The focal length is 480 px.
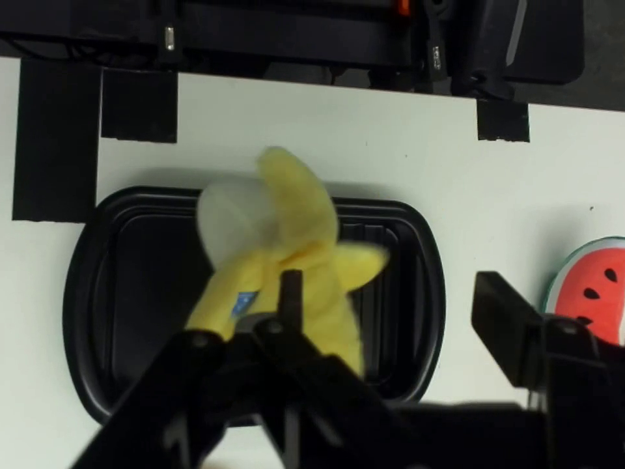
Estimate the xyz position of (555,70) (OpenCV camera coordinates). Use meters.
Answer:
(0.236, -0.160, 0.472)

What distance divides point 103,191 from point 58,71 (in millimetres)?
84

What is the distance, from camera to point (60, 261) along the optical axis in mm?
310

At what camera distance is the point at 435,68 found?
38.5 centimetres

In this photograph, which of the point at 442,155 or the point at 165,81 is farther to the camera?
the point at 442,155

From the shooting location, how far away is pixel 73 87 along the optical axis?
314 millimetres

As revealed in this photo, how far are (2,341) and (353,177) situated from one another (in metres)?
0.264

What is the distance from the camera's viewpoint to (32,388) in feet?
0.993

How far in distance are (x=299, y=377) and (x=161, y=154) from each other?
0.879 feet

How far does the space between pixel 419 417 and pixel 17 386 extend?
11.92 inches

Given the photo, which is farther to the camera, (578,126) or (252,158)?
(578,126)

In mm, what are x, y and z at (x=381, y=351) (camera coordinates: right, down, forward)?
(52, 89, 364)

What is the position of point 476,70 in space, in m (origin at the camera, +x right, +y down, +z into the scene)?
(0.141, -0.141, 0.415)

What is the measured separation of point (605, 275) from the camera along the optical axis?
370 millimetres

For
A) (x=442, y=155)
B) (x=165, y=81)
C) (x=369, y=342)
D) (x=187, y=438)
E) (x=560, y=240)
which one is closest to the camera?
(x=187, y=438)

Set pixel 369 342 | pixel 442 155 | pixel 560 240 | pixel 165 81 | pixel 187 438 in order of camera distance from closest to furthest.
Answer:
pixel 187 438 → pixel 165 81 → pixel 369 342 → pixel 442 155 → pixel 560 240

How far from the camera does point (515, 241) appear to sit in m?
0.406

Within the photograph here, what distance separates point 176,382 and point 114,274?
24.0 cm

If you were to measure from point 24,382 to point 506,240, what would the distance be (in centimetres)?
37.3

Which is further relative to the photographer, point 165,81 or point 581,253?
point 581,253

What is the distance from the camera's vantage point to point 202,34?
0.379 m

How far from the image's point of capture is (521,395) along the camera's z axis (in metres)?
0.402

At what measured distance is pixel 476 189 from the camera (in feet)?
1.304
